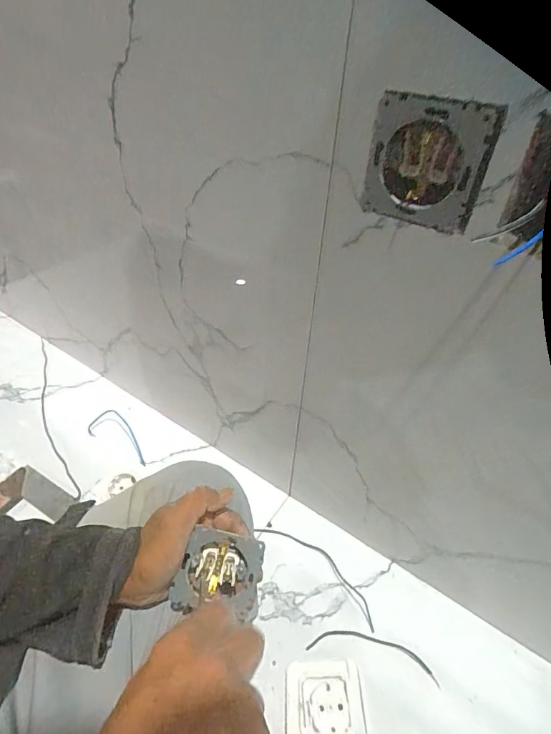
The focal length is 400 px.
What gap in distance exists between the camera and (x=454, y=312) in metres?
0.30

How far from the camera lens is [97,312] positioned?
2.646 feet

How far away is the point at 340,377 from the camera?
40.8 cm

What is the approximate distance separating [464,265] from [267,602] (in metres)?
0.45

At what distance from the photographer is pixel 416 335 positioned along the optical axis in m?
0.33

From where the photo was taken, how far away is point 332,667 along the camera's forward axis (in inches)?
17.48

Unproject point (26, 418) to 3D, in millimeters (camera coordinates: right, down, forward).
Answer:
(-438, 90, 705)

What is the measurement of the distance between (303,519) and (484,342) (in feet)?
1.24

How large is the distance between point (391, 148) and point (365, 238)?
64mm

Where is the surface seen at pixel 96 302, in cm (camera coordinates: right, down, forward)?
(-35.4, -12.7, 79.3)

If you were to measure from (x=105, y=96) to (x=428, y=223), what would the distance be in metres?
0.33

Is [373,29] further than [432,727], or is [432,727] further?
[432,727]

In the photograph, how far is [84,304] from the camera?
0.80m

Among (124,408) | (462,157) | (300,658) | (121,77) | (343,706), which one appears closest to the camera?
(462,157)

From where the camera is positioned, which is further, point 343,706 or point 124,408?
point 124,408

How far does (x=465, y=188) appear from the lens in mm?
250

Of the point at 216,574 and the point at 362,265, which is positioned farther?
the point at 216,574

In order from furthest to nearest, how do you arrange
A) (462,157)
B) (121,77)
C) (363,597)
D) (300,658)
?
(363,597)
(300,658)
(121,77)
(462,157)

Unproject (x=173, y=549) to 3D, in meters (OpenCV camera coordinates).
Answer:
(-0.085, 0.152, 0.333)

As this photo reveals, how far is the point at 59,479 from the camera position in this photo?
0.60 m

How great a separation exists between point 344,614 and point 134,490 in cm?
29.5

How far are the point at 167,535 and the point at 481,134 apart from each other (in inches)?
14.16

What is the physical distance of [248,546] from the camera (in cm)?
35.4
